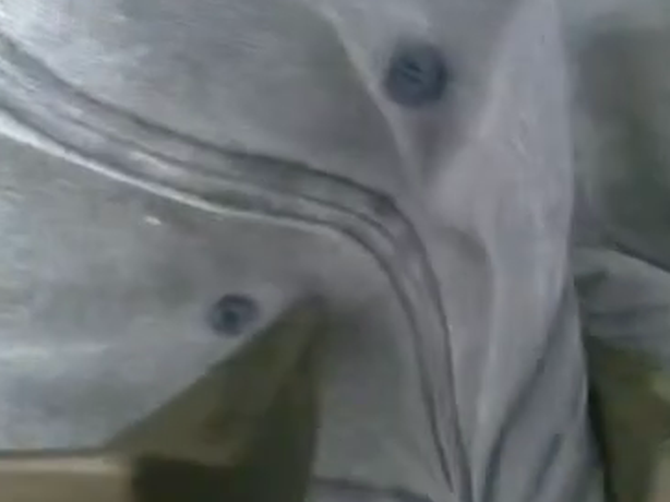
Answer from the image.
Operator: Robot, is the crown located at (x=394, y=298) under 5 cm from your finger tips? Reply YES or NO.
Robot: YES
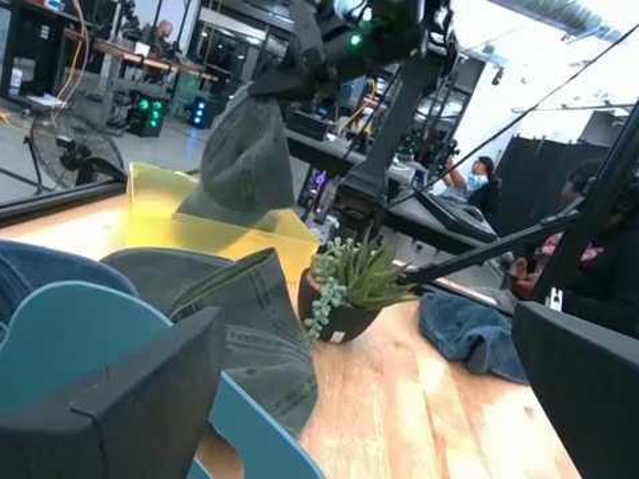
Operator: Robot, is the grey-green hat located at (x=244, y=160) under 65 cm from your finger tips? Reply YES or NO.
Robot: YES
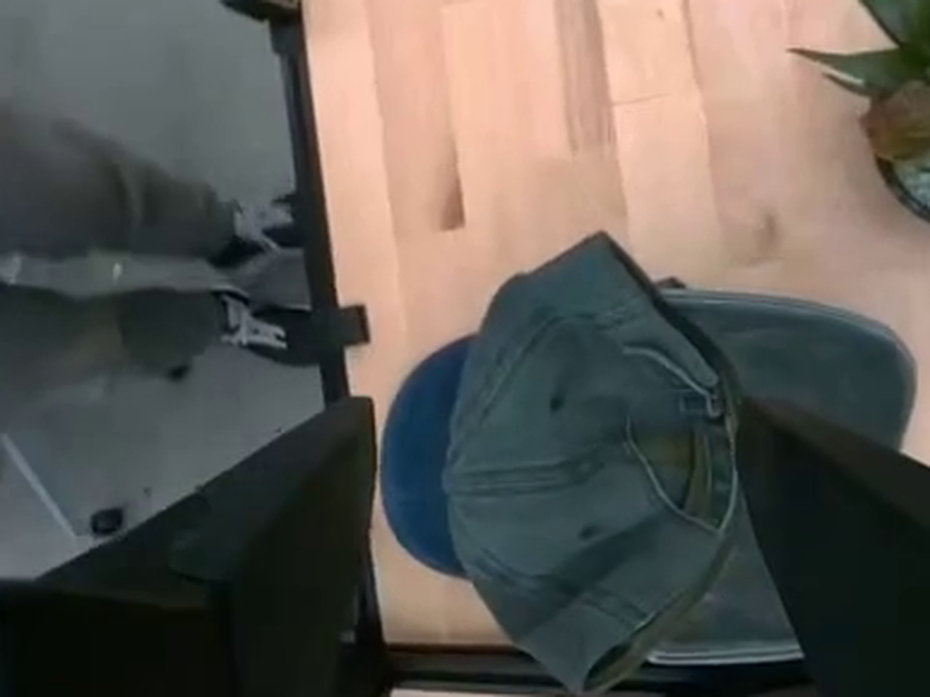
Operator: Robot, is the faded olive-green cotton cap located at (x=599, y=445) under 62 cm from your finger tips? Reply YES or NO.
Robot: YES
